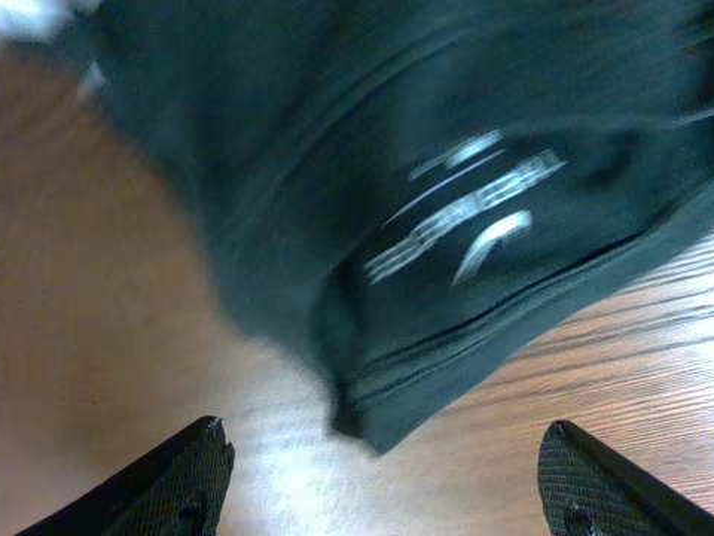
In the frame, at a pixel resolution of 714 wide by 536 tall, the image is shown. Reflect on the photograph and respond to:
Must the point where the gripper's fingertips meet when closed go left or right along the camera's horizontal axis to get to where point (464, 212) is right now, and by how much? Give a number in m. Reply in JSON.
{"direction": "right", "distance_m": 0.034}

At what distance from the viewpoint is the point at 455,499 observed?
0.773ft

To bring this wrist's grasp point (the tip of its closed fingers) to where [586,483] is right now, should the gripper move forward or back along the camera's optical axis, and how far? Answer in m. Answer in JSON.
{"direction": "back", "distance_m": 0.021}

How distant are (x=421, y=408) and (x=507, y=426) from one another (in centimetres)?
4.1

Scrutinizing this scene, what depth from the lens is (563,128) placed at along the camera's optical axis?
156 millimetres

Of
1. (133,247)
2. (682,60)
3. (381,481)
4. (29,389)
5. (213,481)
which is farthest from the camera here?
(29,389)

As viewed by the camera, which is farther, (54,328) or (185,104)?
(54,328)

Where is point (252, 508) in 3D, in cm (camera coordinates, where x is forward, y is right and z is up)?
(27.1, -5.8, -13.4)

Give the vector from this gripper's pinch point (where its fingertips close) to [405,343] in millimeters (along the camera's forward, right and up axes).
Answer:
(95, 14, 5)

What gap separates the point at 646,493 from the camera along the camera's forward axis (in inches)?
2.42

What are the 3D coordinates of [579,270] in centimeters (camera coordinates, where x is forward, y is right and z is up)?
(17.0, 8.1, -0.1)

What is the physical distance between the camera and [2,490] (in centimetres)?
31.6

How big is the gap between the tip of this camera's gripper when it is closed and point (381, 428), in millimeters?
124

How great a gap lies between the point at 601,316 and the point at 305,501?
0.179 m

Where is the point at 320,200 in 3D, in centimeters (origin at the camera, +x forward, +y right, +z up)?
(18.4, -1.3, 2.6)

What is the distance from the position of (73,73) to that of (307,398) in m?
0.167

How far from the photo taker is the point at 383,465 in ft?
0.777

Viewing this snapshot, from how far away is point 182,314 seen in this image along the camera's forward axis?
0.747ft

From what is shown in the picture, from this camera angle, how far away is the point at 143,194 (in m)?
0.207

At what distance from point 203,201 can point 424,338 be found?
0.104 meters

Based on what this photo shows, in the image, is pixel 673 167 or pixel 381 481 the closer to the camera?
pixel 673 167

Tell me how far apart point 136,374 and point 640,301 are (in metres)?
0.234

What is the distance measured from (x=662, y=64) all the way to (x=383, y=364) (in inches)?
5.61

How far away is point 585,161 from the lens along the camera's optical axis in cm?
16.0

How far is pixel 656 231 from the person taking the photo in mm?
162

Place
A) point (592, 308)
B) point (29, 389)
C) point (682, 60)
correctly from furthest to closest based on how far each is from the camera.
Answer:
point (29, 389), point (592, 308), point (682, 60)

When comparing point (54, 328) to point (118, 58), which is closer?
point (118, 58)
